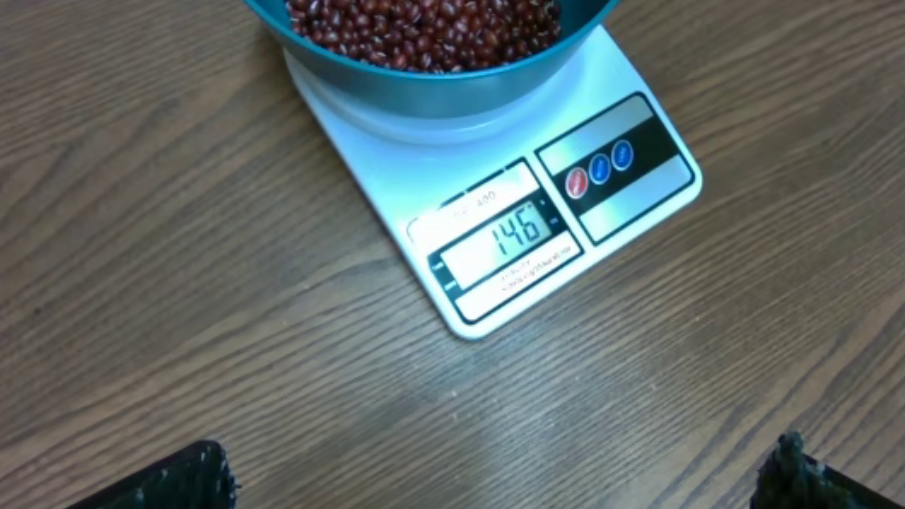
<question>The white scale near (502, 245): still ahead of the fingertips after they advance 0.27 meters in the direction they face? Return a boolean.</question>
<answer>False</answer>
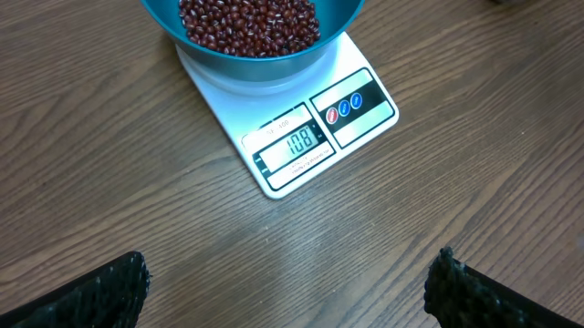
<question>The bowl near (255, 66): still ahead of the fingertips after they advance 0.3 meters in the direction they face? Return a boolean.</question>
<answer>False</answer>
